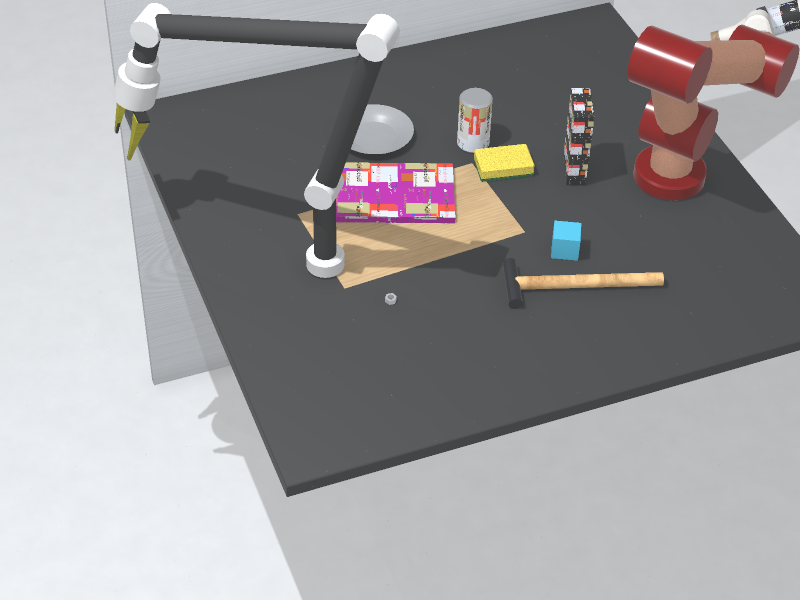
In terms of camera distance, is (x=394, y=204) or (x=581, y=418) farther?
(x=581, y=418)

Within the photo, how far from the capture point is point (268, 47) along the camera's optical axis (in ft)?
11.418

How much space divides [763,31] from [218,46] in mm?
1112

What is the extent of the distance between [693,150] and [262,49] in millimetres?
943

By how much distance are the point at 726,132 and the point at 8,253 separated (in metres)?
2.072

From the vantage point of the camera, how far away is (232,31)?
2.795 meters

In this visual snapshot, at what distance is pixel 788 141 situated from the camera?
477.7cm

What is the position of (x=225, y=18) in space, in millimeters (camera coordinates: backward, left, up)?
(-2811, 298, 481)

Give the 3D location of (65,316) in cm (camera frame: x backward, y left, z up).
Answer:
(-421.4, 85.7, -4.2)

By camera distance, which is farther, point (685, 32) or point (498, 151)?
point (685, 32)

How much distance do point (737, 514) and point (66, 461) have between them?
157.2 centimetres

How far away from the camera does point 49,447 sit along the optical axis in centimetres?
390.4

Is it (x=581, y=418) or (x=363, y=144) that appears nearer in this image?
(x=363, y=144)

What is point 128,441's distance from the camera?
3922 millimetres

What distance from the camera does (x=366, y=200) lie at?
10.578 ft

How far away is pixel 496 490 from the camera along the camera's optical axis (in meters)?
3.839

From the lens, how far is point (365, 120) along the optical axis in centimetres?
341.6
